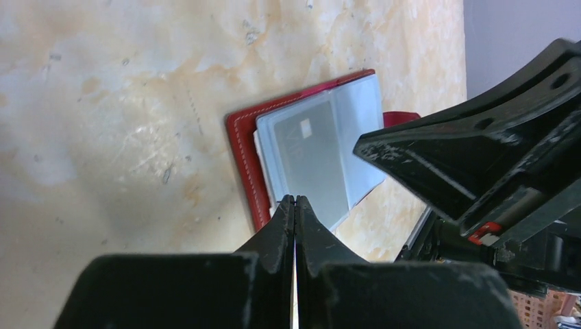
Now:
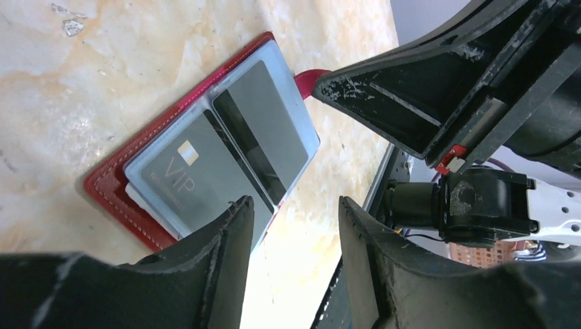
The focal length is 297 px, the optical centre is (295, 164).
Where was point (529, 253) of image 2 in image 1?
[576, 321]
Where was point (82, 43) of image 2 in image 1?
[253, 50]
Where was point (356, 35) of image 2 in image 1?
[432, 71]
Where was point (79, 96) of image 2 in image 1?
[245, 89]
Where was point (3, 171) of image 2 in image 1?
[197, 133]
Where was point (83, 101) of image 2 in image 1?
[246, 92]
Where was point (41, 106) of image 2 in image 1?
[224, 91]
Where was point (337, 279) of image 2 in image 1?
hidden
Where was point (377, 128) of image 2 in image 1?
moved
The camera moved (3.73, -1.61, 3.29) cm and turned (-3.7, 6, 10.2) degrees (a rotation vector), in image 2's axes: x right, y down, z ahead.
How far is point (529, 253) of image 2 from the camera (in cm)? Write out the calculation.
Same point in image 1: (576, 321)
Lens distortion: small
With the camera's turn undone = (576, 321) rotated by (3.7, -6, -10.2) degrees = (535, 242)
Parallax in y = 242 − 253 = -11 px
Pixels from centre = 242 − 164 = 78 px
Depth = (focal length × move down − pixels from centre × move ahead) ÷ parallax = (297 × (-1.61) − 78 × 3.29) ÷ (-11) = (-478.17 − 256.62) ÷ (-11) = -734.79 ÷ (-11) = 66.8 cm
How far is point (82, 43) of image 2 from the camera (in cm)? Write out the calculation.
Same point in image 1: (253, 50)
Lens distortion: small
With the camera's turn undone = (253, 50) rotated by (3.7, -6, -10.2) degrees = (197, 37)
Parallax in x = 197 − 82 = 115 px
Pixels from centre = 197 − 295 = -98 px
Depth = (focal length × move right − pixels from centre × move ahead) ÷ parallax = (297 × 3.73 − (-98) × 3.29) ÷ 115 = (1107.81 − (-322.42)) ÷ 115 = 1430.23 ÷ 115 = 12.4 cm
